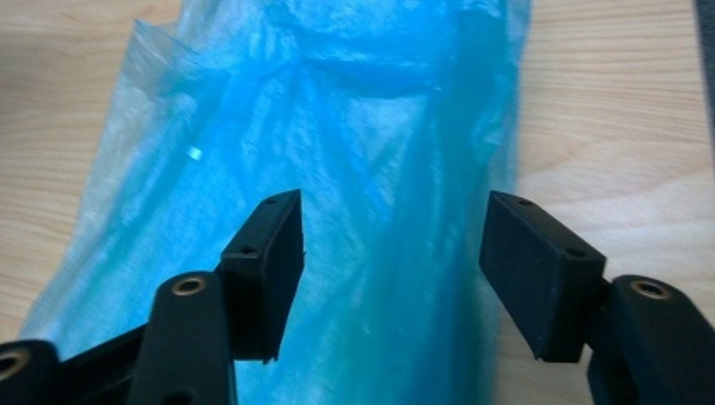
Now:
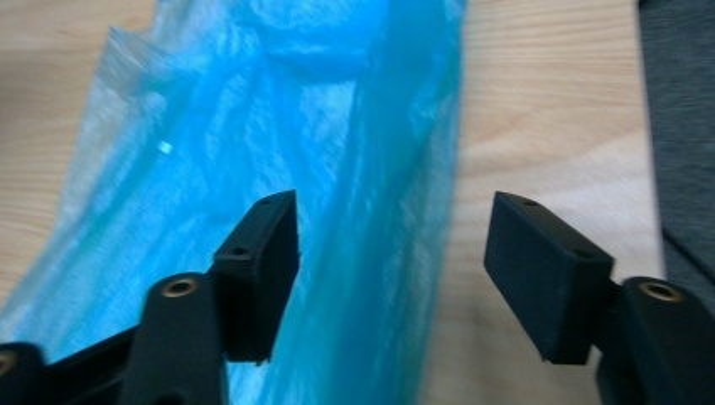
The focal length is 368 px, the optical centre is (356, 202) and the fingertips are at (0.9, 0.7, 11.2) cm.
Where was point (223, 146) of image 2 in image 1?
[261, 156]
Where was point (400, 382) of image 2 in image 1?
out of view
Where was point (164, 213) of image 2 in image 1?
[198, 226]
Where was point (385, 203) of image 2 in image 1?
[446, 229]
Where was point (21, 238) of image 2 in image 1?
[33, 242]
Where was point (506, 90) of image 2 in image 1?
[564, 117]
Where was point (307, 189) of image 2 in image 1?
[360, 210]
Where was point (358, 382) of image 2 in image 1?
out of view
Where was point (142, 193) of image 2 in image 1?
[172, 203]
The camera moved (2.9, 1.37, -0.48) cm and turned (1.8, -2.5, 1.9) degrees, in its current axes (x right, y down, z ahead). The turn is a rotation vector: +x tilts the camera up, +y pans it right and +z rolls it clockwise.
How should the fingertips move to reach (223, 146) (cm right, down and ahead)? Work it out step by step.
In image 1: (261, 156)
Lens distortion: small
Without the rotation = (261, 156) rotated by (-1.8, 2.5, -1.9) degrees = (277, 171)
Parallax in x = 277 − 223 = 54 px
Pixels from centre = 277 − 356 = -79 px
Depth = (focal length × move right − pixels from centre × move ahead) ÷ parallax = (368 × 2.9 − (-79) × (-0.48)) ÷ 54 = (1067.2 − 37.92) ÷ 54 = 1029.28 ÷ 54 = 19.1 cm
Right of the camera = (x − centre x) × depth ÷ focal length = (223 − 356) × 19.1 ÷ 368 = -6.9 cm
Down from the camera = (y − centre y) × depth ÷ focal length = (146 − 202) × 19.1 ÷ 368 = -2.9 cm
From the fingertips = (right, down, depth) − fingertips = (-6.9, -2.9, 19.1) − (0.9, 0.7, 11.2) = (-7.8, -3.6, 7.9) cm
Would the fingertips close on that exact spot? no
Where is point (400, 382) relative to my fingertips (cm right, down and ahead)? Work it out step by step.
In image 1: out of view, so can't triangulate
Estimated depth ≈ 11.9 cm
Right of the camera = (x − centre x) × depth ÷ focal length = (400 − 356) × 11.9 ÷ 368 = 1.4 cm
Down from the camera = (y − centre y) × depth ÷ focal length = (382 − 202) × 11.9 ÷ 368 = 5.8 cm
From the fingertips = (right, down, depth) − fingertips = (1.4, 5.8, 11.9) − (0.9, 0.7, 11.2) = (0.5, 5.1, 0.7) cm
Would the fingertips close on that exact spot? no
